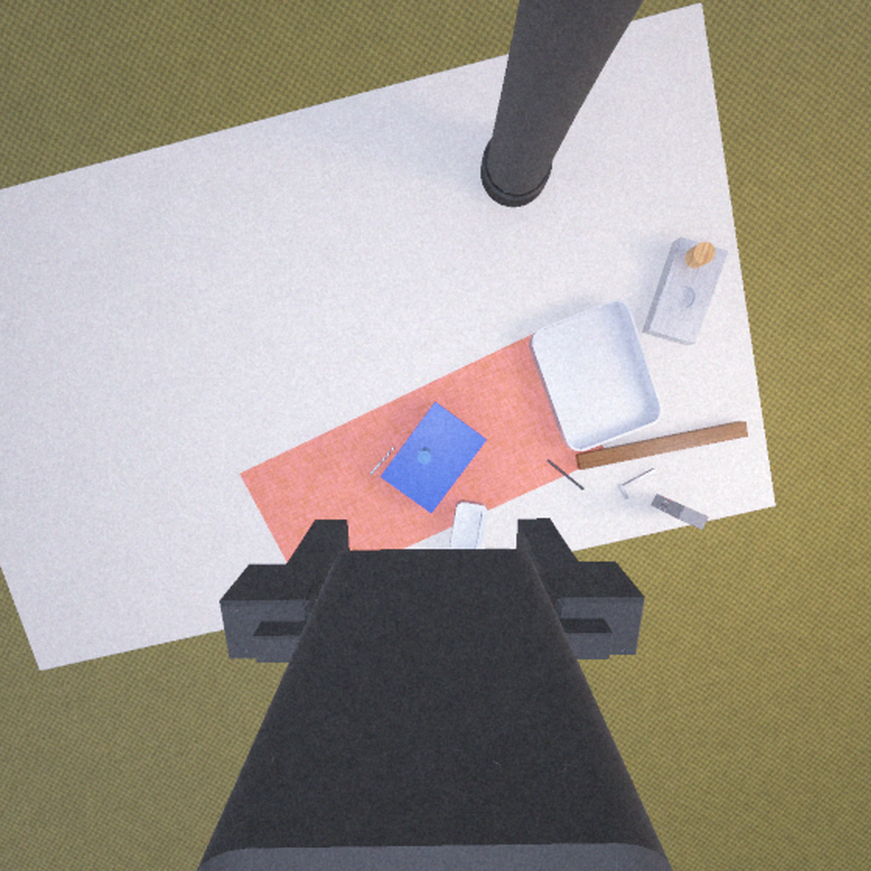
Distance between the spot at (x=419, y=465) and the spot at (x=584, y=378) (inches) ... 10.2 inches
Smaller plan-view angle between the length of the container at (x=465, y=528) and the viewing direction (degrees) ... 6 deg
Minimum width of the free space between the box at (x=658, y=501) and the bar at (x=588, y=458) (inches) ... 2.3 inches
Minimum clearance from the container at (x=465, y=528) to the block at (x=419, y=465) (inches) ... 0.9 inches
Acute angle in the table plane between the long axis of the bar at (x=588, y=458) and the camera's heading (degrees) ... 75 deg
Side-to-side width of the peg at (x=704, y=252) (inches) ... 1.1 inches
